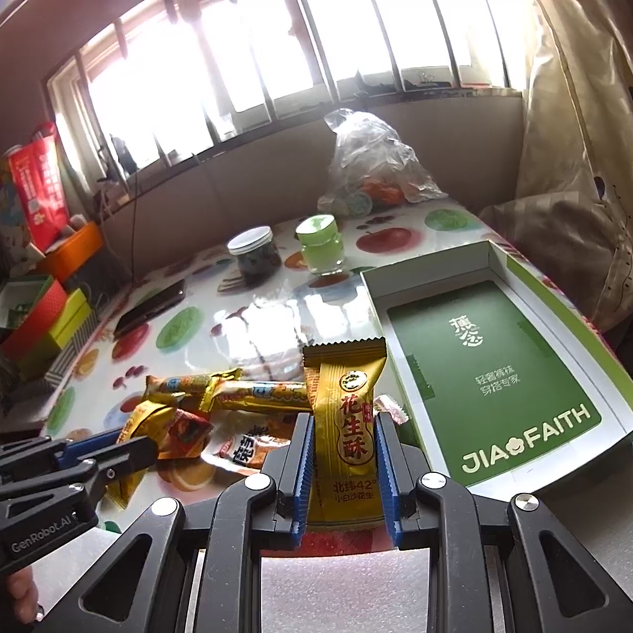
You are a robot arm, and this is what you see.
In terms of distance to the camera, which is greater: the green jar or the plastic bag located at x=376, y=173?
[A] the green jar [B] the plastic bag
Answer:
[B]
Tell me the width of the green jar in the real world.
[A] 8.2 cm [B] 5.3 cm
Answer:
[B]
